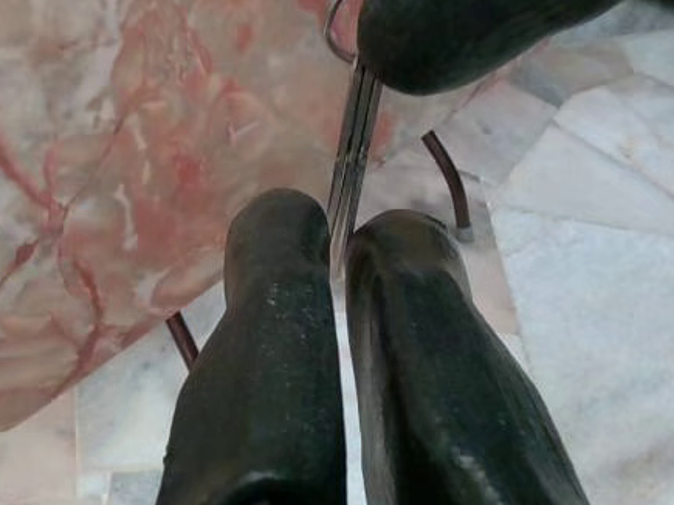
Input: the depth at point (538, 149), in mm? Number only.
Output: 1071
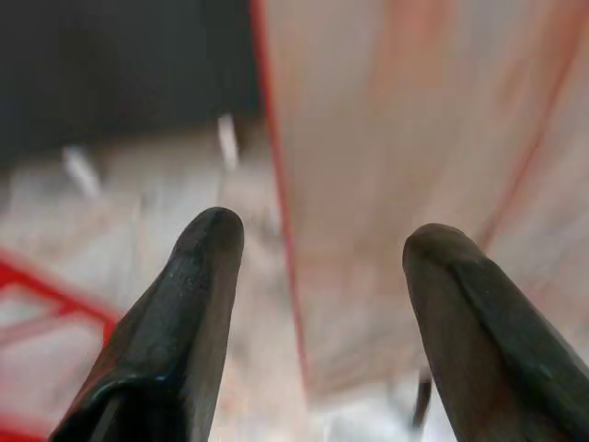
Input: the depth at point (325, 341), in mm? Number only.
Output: 299
